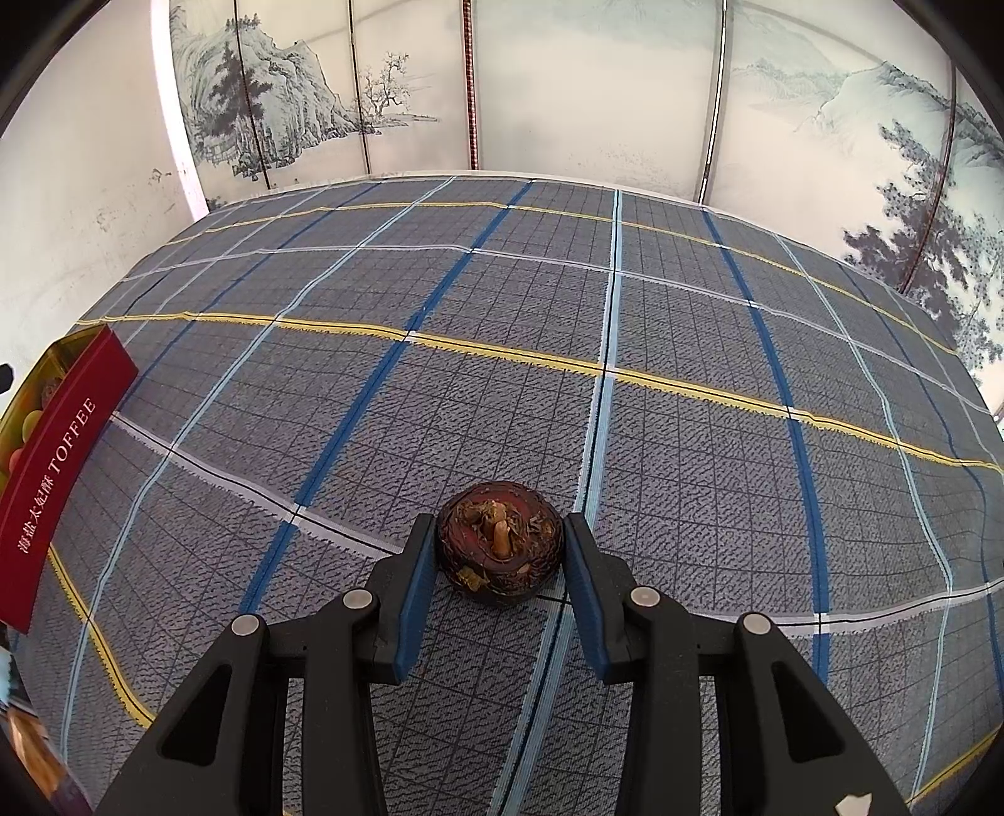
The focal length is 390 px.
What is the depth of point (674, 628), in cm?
6.2
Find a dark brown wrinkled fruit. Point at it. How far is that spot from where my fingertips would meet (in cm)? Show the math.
Where the fingertips would meet: at (503, 532), depth ≈ 12.9 cm
Dark brown wrinkled fruit: at (500, 536), depth ≈ 10.0 cm
Ahead = object depth - fingertip depth = 10.0 - 12.9 = -2.9 cm
Right of the fingertips ≈ -0.1 cm
Down from the fingertips ≈ -0.7 cm
Distance = √(ahead² + right² + down²) = √((-2.9)² + (-0.1)² + (-0.7)²) = 3.0 cm
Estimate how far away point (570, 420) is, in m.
0.16
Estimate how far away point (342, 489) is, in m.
0.14
